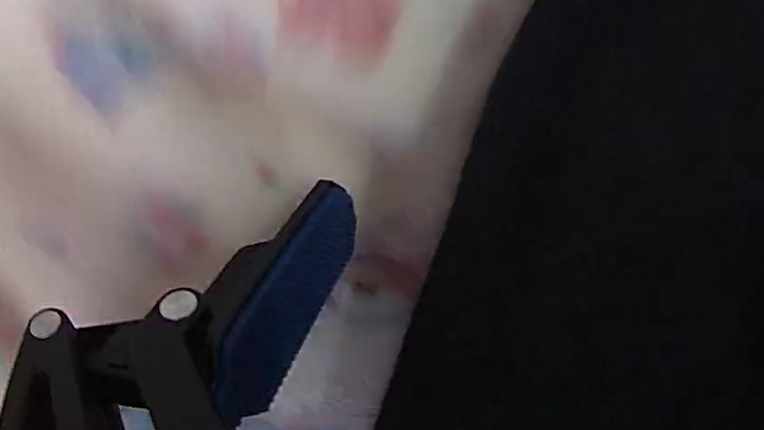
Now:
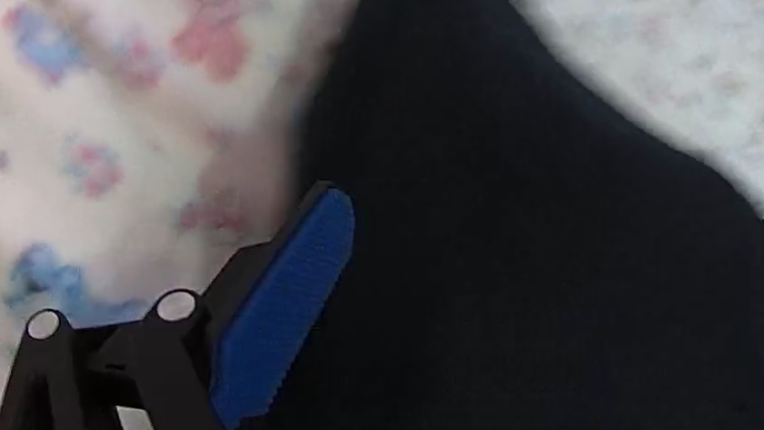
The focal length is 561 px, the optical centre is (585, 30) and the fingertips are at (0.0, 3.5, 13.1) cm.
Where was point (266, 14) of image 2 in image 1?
out of view
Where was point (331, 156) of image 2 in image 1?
[529, 143]
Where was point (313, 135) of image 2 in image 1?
[502, 110]
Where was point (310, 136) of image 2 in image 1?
[497, 114]
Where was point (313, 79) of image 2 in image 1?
[516, 26]
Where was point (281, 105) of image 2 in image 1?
[467, 77]
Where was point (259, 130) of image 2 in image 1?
[431, 123]
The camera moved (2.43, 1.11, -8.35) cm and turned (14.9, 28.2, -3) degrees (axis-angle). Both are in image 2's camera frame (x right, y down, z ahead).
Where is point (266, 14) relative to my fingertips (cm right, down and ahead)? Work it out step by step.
In image 1: out of view, so can't triangulate
Depth by eye ≈ 19.7 cm
Right of the camera ≈ -12.7 cm
Down from the camera ≈ -0.7 cm
Offset = (right, down, depth) - fingertips = (-12.7, -0.7, 19.7) - (0.0, 3.5, 13.1) = (-12.7, -4.2, 6.6) cm
If I closed now, would that point be between the fingertips? no
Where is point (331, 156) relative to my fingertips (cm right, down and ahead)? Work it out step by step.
In image 1: (529, 143)
Lens distortion: significant, but it mostly cancels in the depth
With the camera's turn undone = (529, 143) rotated by (-14.9, -28.2, 3) degrees = (167, 342)
Parallax in y = 342 - 156 = 186 px
Pixels from centre = 342 - 30 = 312 px
Depth = (focal length · move down - pixels from centre · move ahead) / parallax = (561 · 1.11 - 312 · (-8.35)) / 186 = (622.71 - (-2605.2)) / 186 = 3227.91 / 186 = 17.4 cm
Right of the camera ≈ -8.7 cm
Down from the camera ≈ 4.3 cm
Offset = (right, down, depth) - fingertips = (-8.7, 4.3, 17.4) - (0.0, 3.5, 13.1) = (-8.7, 0.8, 4.3) cm
If I closed now, would that point be between the fingertips? no
